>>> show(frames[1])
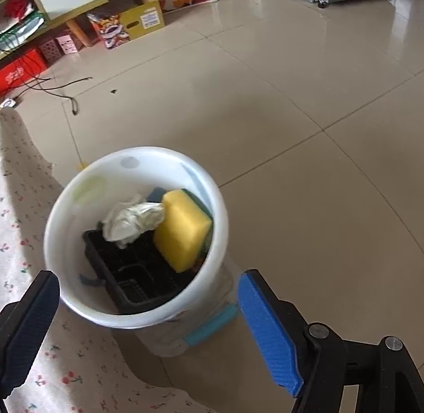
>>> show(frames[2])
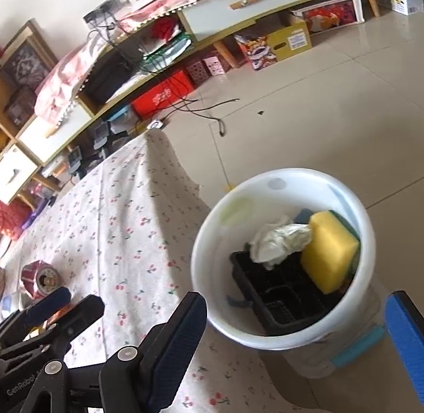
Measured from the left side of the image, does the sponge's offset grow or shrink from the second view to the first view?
shrink
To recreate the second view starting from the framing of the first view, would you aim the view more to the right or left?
left
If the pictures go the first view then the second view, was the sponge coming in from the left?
yes
